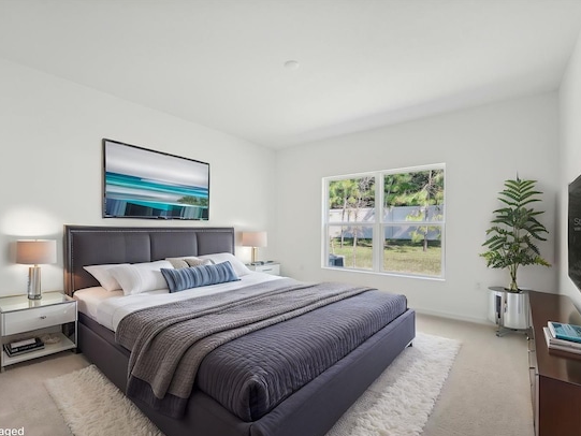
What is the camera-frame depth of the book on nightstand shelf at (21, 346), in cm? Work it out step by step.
Opposite edges: (4, 351), (42, 341)
Physical size across the line of sight ≈ 34.3 cm
Size in the image = √((42 - 4)² + (351 - 341)²) = 39 px
Focal length ≈ 310 px
Depth = focal length × physical size / size in the image = 310 × 34.3 / 39 = 272.6 cm
